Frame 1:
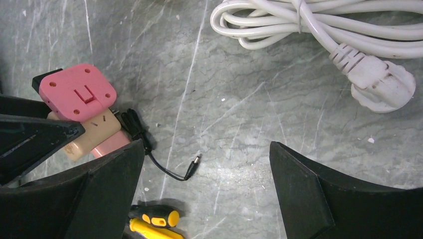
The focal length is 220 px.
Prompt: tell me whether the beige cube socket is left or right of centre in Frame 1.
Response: Left

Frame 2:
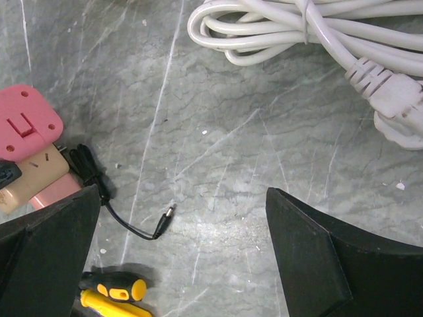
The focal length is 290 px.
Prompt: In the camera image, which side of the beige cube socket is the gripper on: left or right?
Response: Right

